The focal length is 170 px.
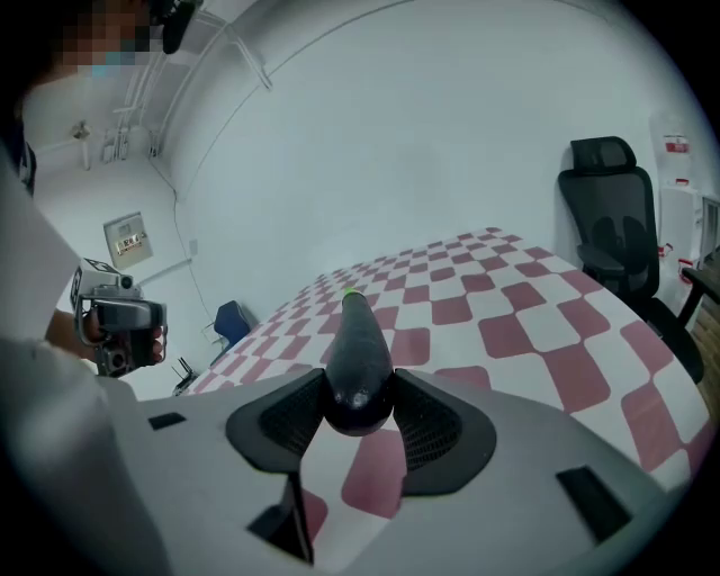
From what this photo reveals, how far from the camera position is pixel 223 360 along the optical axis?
44.9 cm

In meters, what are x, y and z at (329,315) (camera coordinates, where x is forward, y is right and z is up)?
(0.485, -0.089, -0.084)

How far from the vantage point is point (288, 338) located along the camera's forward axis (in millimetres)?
443

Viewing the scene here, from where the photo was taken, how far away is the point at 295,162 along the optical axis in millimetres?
789

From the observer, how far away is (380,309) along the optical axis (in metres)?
0.405

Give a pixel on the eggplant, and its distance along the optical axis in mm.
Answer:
(357,349), 107 mm

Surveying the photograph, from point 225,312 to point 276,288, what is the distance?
808 mm

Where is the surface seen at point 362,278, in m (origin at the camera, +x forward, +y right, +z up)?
(0.684, 0.013, 0.033)

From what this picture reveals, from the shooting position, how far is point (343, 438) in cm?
16.0

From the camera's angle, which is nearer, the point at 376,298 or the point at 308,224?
the point at 376,298

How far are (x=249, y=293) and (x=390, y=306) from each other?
153.3 centimetres

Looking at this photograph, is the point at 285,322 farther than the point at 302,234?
No

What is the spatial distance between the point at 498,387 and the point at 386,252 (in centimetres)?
78.1

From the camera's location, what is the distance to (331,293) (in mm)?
663

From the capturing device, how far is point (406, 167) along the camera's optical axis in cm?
65.7

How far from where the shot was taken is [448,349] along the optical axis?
0.224m

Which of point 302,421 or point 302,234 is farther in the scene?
point 302,234

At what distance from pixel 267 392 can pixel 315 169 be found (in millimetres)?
997
